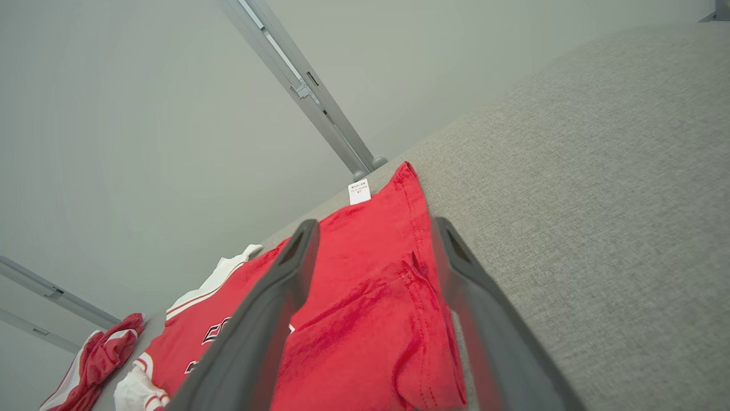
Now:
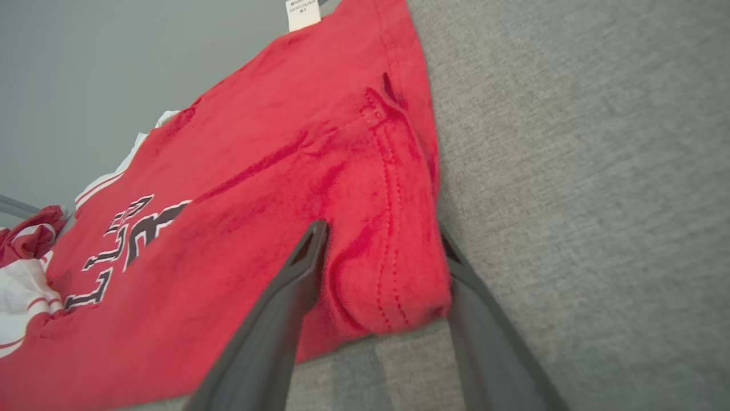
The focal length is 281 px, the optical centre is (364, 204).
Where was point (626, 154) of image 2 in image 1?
[542, 308]
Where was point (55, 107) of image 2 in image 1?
[151, 230]
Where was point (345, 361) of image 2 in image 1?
out of view
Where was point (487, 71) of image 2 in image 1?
[472, 251]
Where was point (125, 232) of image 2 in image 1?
hidden
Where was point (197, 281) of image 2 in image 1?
[289, 380]
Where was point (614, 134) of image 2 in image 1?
[536, 295]
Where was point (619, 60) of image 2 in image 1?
[539, 252]
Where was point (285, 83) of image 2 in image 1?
[348, 240]
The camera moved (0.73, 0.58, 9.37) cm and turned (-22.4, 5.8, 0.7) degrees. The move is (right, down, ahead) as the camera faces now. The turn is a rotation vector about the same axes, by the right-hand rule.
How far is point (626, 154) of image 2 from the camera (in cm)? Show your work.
Match in image 1: (542, 308)
Lens distortion: too large to triangulate
Depth by eye ≈ 7.7 cm
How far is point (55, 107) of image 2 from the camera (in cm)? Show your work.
Match in image 1: (151, 230)
Lens distortion: too large to triangulate
Depth by eye ≈ 53.5 cm
